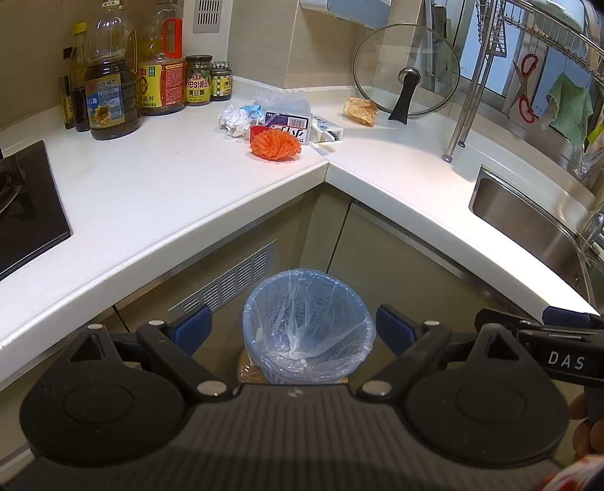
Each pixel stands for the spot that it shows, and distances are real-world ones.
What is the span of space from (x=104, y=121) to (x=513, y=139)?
1.088 meters

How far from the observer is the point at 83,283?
0.698 ft

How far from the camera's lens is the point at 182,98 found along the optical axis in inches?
21.89

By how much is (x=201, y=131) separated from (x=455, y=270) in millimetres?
512

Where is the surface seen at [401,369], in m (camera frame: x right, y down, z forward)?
(0.029, 0.035, 0.067)

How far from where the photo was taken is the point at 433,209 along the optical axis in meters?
0.403

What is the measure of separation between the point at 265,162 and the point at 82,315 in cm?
32.9

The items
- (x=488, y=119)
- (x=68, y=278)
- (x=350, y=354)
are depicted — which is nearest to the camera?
(x=68, y=278)

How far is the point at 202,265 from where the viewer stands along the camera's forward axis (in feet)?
1.235

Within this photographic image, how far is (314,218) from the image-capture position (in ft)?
1.871

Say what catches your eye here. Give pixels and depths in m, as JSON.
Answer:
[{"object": "table", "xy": [170, 189], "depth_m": 0.339}, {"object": "orange ball", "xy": [275, 144], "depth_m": 0.402}, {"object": "lined bin", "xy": [308, 321], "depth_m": 0.648}]

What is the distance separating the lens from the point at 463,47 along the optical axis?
0.726 meters

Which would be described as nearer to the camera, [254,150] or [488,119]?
[254,150]

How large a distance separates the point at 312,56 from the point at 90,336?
27.86 inches

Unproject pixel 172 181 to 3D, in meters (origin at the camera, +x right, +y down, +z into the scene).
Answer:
(-0.167, -0.079, 0.352)

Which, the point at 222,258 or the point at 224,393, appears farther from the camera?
the point at 222,258

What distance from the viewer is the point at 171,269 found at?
12.61 inches

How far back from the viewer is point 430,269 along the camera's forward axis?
433mm
